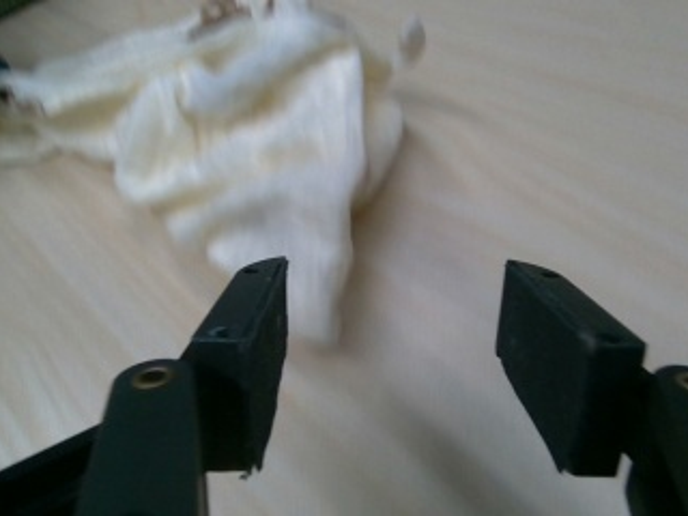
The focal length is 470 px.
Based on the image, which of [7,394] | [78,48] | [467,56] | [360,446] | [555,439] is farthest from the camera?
[78,48]

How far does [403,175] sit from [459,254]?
0.04m

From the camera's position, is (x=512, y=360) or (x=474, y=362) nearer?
(x=512, y=360)

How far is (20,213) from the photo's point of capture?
0.21 meters

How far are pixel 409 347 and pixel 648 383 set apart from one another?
9.0 centimetres

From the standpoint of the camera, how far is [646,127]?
19.3cm

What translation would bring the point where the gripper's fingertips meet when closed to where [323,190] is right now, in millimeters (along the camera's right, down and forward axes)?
(-17, -30, 52)

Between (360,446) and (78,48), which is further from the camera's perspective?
(78,48)

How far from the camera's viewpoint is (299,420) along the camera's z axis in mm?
146

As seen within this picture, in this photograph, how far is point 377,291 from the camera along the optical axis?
0.546 ft

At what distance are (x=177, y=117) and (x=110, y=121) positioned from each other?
2.23 inches

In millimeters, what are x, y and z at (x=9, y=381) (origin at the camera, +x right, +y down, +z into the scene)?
(-119, 44, 167)

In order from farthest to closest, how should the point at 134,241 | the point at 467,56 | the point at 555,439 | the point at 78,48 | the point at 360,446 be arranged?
the point at 78,48
the point at 467,56
the point at 134,241
the point at 360,446
the point at 555,439

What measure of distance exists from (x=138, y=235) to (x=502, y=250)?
0.15 metres

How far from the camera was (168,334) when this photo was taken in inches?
6.63

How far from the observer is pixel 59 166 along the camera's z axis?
22.7cm

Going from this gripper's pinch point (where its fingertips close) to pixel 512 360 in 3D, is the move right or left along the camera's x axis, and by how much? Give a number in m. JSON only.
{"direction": "right", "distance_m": 0.024}

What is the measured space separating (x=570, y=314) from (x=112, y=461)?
0.220 ft

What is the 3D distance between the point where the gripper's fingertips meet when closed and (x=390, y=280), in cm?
5.7

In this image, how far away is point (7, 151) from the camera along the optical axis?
237mm

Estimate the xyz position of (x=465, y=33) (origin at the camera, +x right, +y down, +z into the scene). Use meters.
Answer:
(0.064, -0.118, 0.243)

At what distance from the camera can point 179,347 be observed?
6.49 inches

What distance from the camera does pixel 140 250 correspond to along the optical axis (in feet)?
0.63

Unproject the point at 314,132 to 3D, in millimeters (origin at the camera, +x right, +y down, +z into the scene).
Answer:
(-11, -46, 172)

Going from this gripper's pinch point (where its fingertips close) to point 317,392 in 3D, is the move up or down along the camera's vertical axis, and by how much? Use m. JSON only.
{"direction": "down", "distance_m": 0.037}

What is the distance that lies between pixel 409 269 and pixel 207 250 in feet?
0.25

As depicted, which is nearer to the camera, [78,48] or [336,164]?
[336,164]
